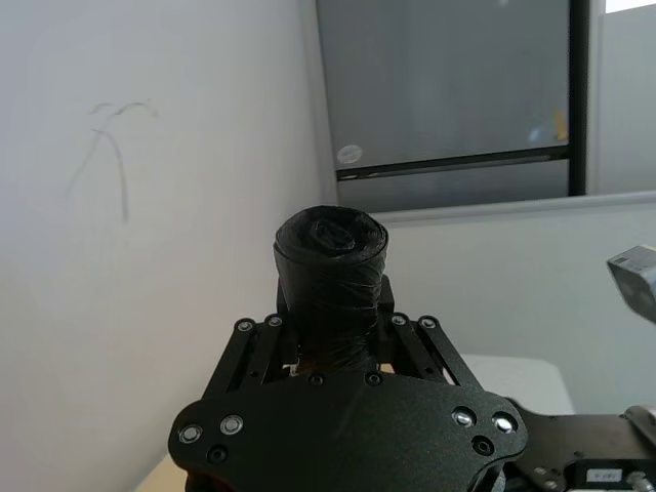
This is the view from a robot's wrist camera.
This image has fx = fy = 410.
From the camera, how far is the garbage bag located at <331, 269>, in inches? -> 5.4 inches
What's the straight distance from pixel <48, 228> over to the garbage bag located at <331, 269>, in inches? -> 14.8 inches
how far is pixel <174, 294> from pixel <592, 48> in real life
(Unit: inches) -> 38.7 inches
